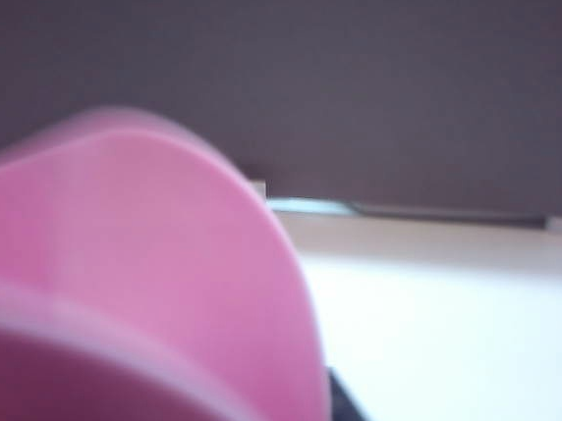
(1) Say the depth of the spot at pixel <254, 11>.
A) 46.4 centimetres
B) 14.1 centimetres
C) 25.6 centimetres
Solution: A) 46.4 centimetres
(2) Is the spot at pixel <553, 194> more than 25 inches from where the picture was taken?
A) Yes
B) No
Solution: B) No
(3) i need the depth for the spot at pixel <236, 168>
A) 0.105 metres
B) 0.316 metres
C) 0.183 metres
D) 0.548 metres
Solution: D) 0.548 metres
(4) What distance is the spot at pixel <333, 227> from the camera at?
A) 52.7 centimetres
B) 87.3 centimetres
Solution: A) 52.7 centimetres
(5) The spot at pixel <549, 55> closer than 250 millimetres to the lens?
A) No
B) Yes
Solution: A) No
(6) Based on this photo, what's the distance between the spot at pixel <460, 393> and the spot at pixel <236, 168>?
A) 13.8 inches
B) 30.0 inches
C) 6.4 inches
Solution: A) 13.8 inches
